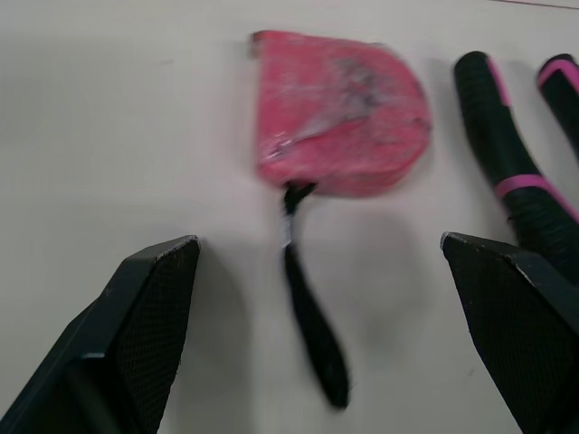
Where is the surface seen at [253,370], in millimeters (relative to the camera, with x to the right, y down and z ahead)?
(-10, 39, 90)

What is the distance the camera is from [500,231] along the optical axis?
0.389ft

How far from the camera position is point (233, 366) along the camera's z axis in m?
0.090

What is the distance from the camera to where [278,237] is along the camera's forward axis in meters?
0.105

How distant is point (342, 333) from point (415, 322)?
21mm

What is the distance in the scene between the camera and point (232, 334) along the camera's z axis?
3.66 inches

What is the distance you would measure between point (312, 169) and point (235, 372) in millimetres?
59

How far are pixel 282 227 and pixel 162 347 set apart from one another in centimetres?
4.9

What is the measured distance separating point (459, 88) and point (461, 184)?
3.9cm

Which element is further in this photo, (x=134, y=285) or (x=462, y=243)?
(x=462, y=243)

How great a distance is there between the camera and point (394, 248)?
10.9cm

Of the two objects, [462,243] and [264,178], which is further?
[264,178]

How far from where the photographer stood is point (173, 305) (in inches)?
3.09

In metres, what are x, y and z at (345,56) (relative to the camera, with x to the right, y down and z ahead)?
(0.018, -0.054, 0.118)

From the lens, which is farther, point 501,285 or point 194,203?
point 194,203

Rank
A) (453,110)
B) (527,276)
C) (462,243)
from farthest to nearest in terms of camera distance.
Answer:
(453,110), (462,243), (527,276)

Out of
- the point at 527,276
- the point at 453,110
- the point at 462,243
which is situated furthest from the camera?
the point at 453,110

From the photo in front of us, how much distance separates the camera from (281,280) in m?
0.100

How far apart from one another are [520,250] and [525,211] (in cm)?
4.6

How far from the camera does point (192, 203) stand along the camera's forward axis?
0.349 ft

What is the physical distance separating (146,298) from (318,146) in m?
0.064

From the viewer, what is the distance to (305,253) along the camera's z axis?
0.342 ft

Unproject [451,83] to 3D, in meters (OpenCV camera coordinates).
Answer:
(0.067, -0.056, 0.145)
